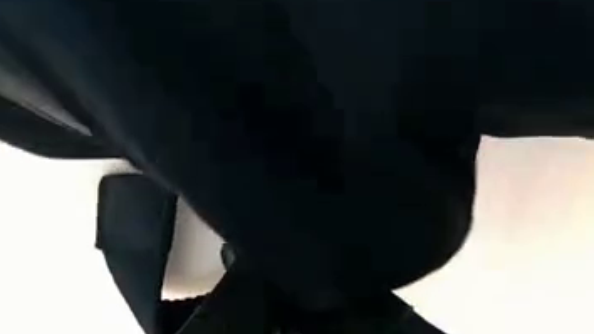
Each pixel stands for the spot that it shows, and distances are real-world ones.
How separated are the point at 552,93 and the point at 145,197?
0.352ft

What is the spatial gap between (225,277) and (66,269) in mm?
91

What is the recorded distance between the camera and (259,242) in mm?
106

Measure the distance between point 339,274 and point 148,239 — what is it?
78 mm

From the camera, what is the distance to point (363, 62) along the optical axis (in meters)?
0.125

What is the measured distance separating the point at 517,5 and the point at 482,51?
12 millimetres

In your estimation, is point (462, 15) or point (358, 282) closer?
point (358, 282)

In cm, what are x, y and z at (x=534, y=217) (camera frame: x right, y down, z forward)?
(6.9, 1.5, 16.6)

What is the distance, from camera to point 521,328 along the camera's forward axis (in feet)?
0.564

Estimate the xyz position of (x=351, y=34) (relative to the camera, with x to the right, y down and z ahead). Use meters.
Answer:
(0.012, -0.030, 0.124)

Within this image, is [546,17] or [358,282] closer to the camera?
[358,282]

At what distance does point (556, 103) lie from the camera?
0.454 ft

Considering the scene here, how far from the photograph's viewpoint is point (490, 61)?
0.433 feet

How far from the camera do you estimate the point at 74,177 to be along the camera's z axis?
0.497 ft

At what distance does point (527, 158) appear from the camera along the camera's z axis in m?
0.162

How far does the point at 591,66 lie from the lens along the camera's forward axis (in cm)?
13.4

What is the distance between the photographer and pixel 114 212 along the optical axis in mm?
149

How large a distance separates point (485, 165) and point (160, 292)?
3.94 inches

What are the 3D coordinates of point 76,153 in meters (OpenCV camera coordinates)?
(-0.060, -0.004, 0.143)

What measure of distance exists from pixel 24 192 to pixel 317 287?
0.106m
